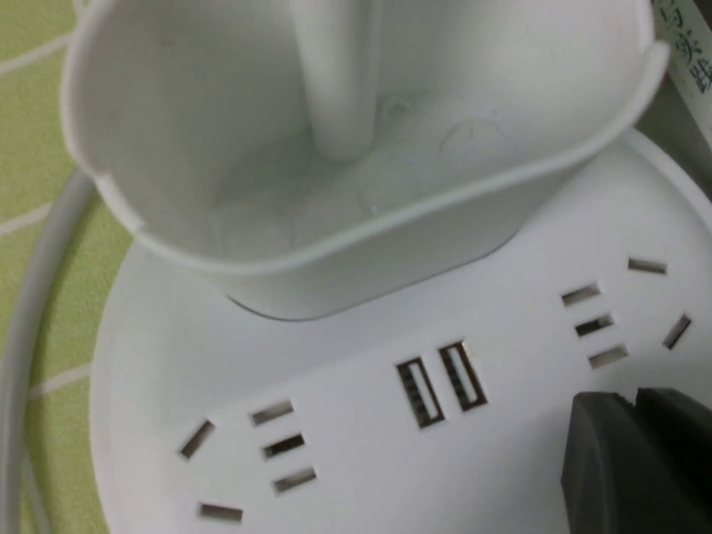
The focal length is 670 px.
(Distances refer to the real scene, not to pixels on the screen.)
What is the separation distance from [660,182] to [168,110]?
3.75 inches

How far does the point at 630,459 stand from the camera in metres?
0.094

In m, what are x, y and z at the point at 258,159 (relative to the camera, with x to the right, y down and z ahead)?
(-0.019, -0.021, 0.134)

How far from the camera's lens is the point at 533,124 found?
126 millimetres

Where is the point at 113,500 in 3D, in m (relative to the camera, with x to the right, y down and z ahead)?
(-0.045, 0.043, 0.125)

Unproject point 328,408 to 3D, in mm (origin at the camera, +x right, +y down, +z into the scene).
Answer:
(-5, 26, 124)

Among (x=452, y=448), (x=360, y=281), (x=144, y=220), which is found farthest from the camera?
(x=452, y=448)

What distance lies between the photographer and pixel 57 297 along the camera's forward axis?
0.157 metres

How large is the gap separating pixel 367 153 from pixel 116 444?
7.3 centimetres

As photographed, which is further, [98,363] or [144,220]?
[98,363]

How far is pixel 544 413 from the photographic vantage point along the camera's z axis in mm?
124

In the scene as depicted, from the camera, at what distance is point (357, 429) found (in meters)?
0.123

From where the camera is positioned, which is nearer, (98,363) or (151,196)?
(151,196)

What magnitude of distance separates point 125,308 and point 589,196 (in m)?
0.093

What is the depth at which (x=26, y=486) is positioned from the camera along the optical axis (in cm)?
15.0

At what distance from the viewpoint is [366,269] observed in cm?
9.2

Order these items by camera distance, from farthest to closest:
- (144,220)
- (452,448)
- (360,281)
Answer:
(452,448)
(360,281)
(144,220)

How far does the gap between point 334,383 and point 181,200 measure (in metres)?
0.043

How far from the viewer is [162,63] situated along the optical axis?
88 mm

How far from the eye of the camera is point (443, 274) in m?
0.128

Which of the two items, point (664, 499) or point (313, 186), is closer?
point (664, 499)

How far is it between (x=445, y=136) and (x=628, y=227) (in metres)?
0.040
